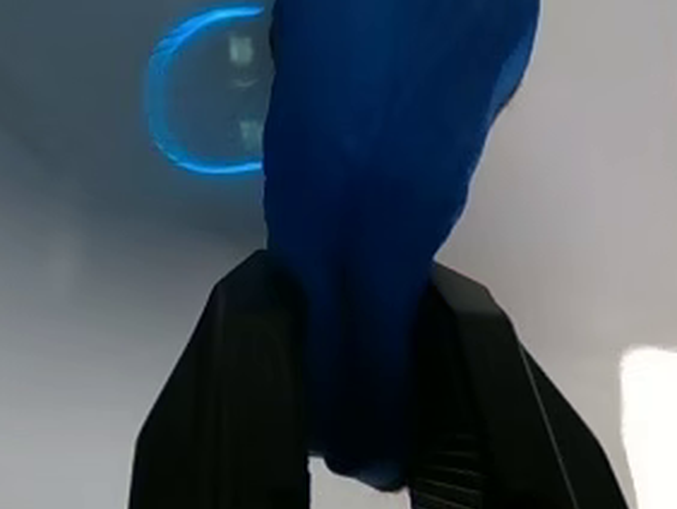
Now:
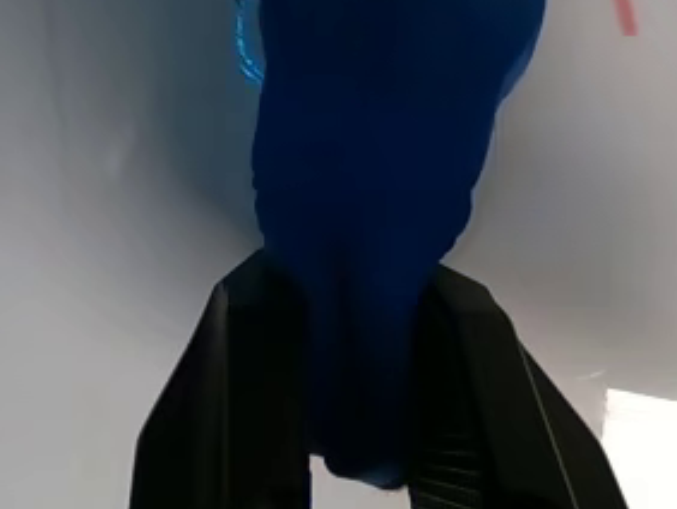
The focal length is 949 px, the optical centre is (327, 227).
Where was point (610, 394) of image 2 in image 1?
hidden
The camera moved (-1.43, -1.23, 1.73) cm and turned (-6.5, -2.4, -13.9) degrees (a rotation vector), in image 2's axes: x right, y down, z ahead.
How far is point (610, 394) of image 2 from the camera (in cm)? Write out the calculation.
Match in image 1: hidden, so can't triangulate
Depth ≈ 17.9 cm
